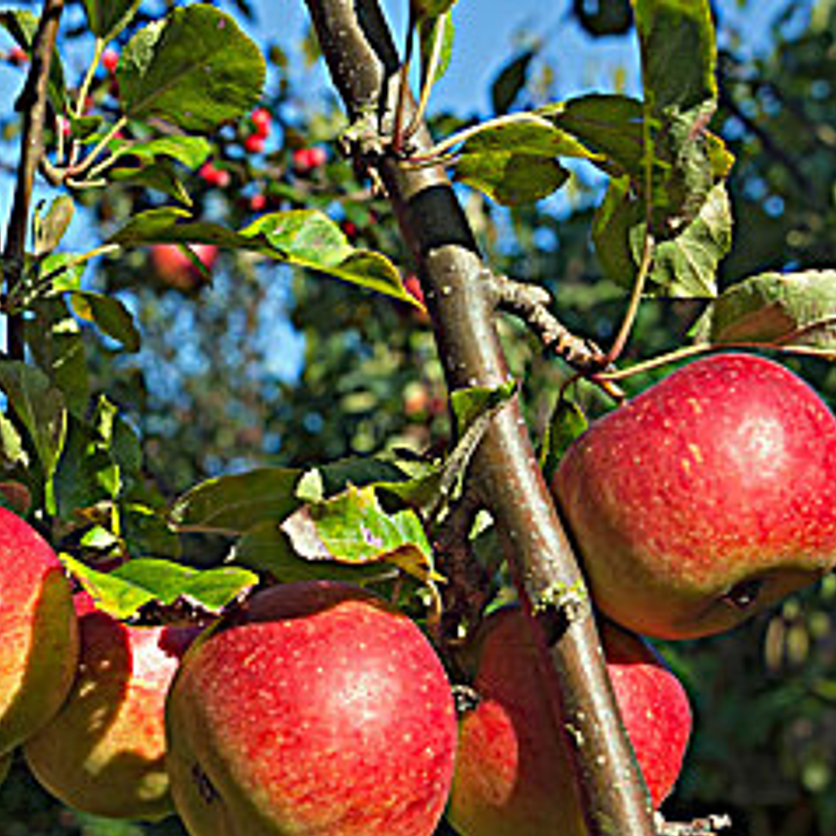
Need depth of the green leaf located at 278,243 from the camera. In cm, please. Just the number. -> 61.0
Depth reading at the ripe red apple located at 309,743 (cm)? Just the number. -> 60.8
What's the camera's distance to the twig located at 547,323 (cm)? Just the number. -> 61.5
